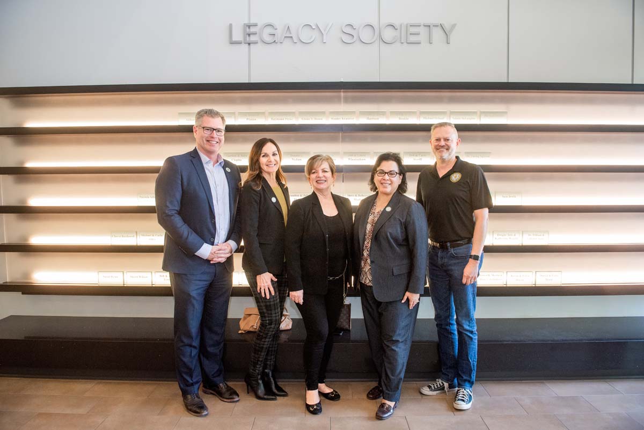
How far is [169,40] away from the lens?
10.5ft

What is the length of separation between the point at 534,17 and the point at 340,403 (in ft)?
11.1

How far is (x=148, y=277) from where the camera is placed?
119 inches

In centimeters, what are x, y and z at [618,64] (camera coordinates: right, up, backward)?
(247, 126, -319)

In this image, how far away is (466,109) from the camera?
3156 mm

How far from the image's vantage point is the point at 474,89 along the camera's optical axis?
116 inches

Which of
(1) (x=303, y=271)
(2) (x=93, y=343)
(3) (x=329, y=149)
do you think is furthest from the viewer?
(3) (x=329, y=149)

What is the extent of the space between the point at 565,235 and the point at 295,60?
2.68 meters

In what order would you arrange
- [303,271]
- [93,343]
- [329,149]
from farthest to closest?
1. [329,149]
2. [93,343]
3. [303,271]

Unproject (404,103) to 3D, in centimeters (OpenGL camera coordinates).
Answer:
(69, 92, -317)

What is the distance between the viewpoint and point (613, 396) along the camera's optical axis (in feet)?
8.20

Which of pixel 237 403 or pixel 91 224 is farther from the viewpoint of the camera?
pixel 91 224

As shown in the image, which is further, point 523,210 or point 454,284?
point 523,210

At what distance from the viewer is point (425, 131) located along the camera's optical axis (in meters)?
3.01

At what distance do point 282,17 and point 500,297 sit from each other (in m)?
2.99

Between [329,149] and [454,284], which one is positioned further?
[329,149]

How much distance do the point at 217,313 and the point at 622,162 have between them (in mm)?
3425

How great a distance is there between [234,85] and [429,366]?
2509 millimetres

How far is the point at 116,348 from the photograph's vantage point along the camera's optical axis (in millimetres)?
2666

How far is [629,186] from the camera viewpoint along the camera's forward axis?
3.18 metres

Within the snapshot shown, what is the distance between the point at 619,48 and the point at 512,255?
1943mm

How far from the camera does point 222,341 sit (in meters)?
2.46

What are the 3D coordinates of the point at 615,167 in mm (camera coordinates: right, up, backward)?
(2268, 369, -2959)
